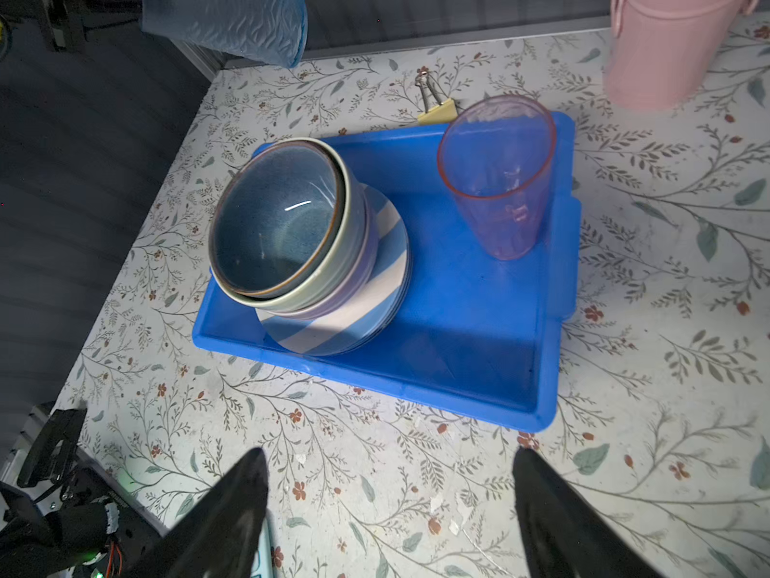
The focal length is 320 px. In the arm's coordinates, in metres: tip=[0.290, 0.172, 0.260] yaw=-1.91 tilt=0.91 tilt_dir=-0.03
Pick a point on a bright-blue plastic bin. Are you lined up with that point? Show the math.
Bright-blue plastic bin: at (465, 354)
Going straight down, the gripper lands at: (482, 435)
Offset right in the picture ≈ -0.009 m
Offset up in the picture ≈ 0.072 m
Picture right, in the arm's axes = (cos(yaw), sin(yaw)) = (cos(-1.91), sin(-1.91)) = (-0.333, -0.943)
Picture up, in the arm's axes = (-sin(yaw), cos(yaw)) = (0.943, -0.333)
Move = offset right * picture right + offset up * picture up = -0.009 * (-0.333, -0.943) + 0.072 * (0.943, -0.333) = (0.071, -0.015) m
Goal = tip + move = (0.290, 0.172) + (0.071, -0.015) = (0.361, 0.157) m
Distance to move = sqrt(0.071^2 + (-0.015)^2) = 0.073 m
Lined up (within 0.02 m)? 0.073 >= 0.02, so no
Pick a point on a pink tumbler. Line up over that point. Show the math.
Pink tumbler: at (670, 34)
Going straight down, the gripper lands at: (482, 435)
Offset right in the picture ≈ 0.198 m
Offset up in the picture ≈ 0.297 m
Picture right, in the arm's axes = (cos(yaw), sin(yaw)) = (cos(-1.91), sin(-1.91)) = (-0.333, -0.943)
Picture up, in the arm's axes = (-sin(yaw), cos(yaw)) = (0.943, -0.333)
Move = offset right * picture right + offset up * picture up = 0.198 * (-0.333, -0.943) + 0.297 * (0.943, -0.333) = (0.214, -0.286) m
Goal = tip + move = (0.290, 0.172) + (0.214, -0.286) = (0.504, -0.114) m
Distance to move = sqrt(0.214^2 + (-0.286)^2) = 0.357 m
Lined up before the move (within 0.02 m)? 0.357 >= 0.02, so no
